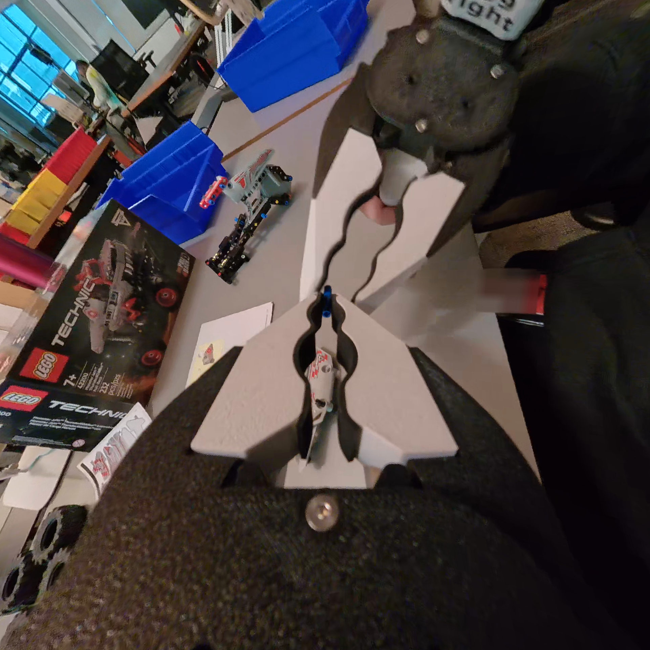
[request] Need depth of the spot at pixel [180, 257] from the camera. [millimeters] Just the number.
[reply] 463
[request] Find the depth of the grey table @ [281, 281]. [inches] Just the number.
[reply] 13.7
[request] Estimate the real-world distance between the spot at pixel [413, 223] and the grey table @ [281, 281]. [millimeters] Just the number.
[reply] 228
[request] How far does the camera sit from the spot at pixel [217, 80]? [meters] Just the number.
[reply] 1.032
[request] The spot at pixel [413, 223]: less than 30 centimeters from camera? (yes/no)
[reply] yes
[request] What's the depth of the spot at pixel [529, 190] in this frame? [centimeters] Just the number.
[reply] 23.2
